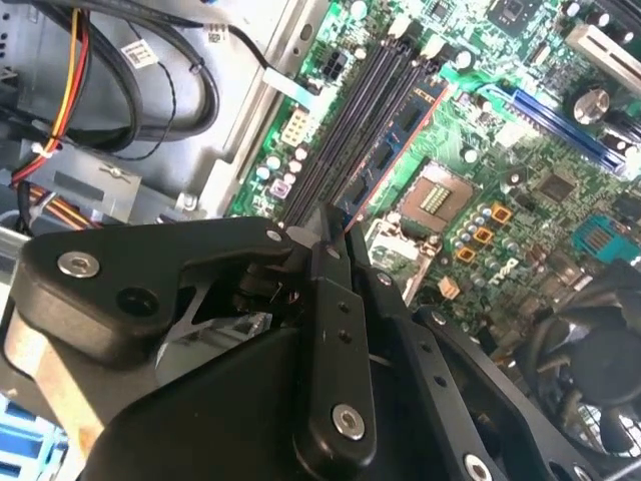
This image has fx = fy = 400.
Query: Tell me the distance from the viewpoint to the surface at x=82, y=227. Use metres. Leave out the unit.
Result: 0.259
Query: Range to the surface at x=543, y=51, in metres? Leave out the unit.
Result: 0.218
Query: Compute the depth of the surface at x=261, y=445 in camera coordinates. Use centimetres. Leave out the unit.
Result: 6.0
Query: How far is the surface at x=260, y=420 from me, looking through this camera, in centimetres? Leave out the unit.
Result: 6.4
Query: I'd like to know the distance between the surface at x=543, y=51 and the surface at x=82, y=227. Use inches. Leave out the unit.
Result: 11.8
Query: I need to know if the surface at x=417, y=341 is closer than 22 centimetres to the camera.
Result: yep
